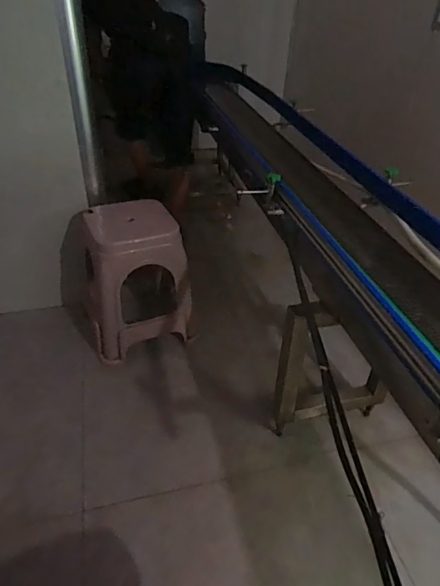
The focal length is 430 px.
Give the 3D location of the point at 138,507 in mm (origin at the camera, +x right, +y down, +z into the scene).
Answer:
(-214, 564, 1141)

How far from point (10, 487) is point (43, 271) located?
819 millimetres

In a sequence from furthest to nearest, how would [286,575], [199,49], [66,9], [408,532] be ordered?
1. [199,49]
2. [66,9]
3. [408,532]
4. [286,575]

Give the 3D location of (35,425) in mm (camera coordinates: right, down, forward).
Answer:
(-575, 413, 1369)

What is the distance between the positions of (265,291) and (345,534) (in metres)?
1.207

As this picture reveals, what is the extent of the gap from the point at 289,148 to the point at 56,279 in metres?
1.067

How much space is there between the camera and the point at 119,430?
4.517 feet

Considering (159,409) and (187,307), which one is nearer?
(159,409)

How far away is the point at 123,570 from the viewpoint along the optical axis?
3.189 ft

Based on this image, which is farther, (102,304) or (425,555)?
(102,304)

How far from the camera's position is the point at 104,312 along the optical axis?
1.510 meters

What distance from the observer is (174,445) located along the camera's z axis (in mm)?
1342

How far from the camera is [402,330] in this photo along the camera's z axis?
2.466 ft

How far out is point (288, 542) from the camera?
3.606ft

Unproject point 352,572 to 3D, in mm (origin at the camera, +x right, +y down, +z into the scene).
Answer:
(330, 695, 1062)

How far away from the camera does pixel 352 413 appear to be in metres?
1.491

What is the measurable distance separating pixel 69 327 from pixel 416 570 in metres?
1.271

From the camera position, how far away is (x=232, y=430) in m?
1.375

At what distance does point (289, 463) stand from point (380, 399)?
14.89 inches

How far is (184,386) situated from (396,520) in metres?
0.750

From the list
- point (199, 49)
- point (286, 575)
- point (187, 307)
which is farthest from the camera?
point (199, 49)

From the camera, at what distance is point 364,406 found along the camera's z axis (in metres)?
1.421

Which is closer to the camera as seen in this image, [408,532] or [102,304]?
[408,532]
